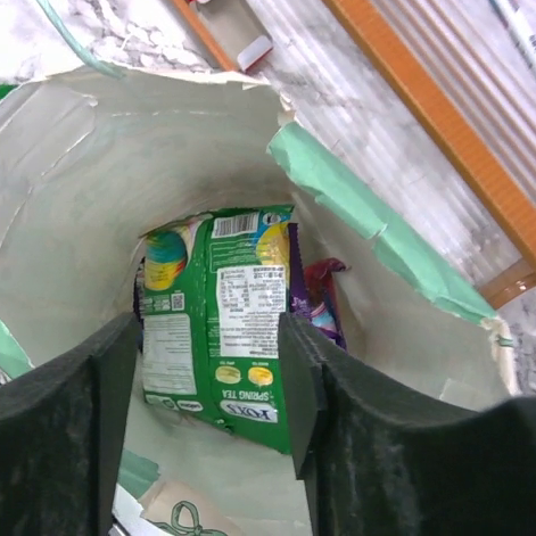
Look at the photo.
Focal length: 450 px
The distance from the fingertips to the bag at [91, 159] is 11.5cm.
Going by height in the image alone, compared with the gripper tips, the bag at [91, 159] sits higher.
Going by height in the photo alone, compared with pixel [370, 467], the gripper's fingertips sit higher.
